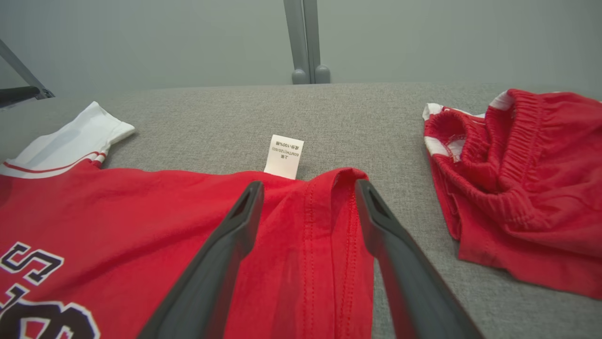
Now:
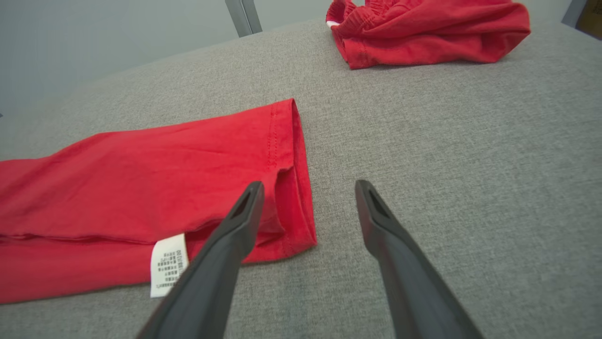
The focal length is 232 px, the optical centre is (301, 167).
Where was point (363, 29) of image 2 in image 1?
[506, 225]
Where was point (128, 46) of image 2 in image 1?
[171, 45]
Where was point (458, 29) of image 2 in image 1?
out of view
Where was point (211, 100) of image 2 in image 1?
hidden
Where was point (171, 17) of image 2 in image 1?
[223, 26]
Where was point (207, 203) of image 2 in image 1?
out of view
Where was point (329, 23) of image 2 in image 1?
[430, 145]
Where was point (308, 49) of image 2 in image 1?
[389, 171]
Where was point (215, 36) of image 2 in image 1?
[266, 54]
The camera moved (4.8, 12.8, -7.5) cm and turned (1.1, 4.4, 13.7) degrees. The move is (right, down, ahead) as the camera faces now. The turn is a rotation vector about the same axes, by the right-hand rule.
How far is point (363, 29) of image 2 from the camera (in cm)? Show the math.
Same point in image 1: (506, 225)
Lens distortion: too large to triangulate
Estimated depth ≈ 19.9 cm
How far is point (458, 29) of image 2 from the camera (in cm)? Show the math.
Same point in image 1: out of view, so can't triangulate
Estimated depth ≈ 18.9 cm
